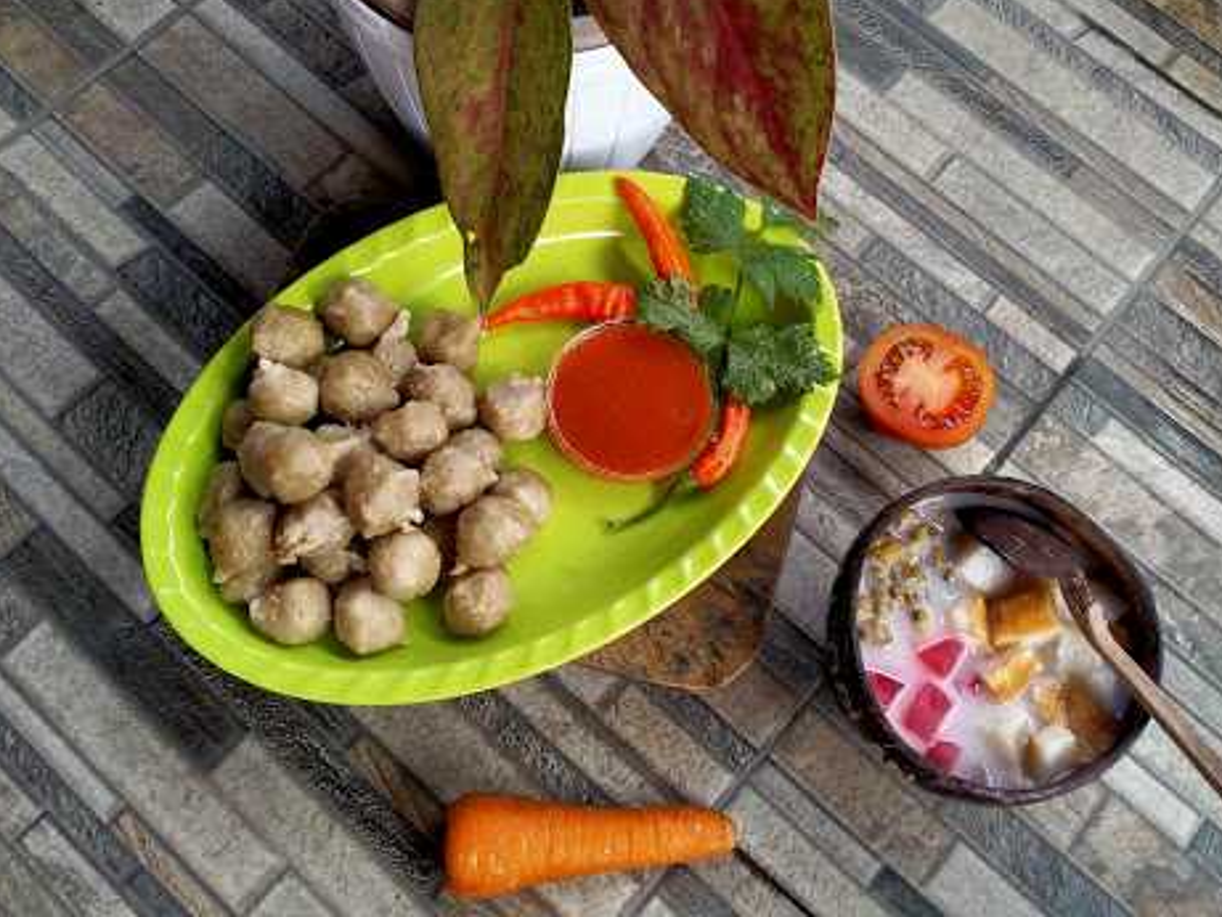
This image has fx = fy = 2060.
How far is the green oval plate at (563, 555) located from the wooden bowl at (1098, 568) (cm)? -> 20.6 cm
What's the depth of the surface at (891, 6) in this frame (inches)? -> 37.8 in
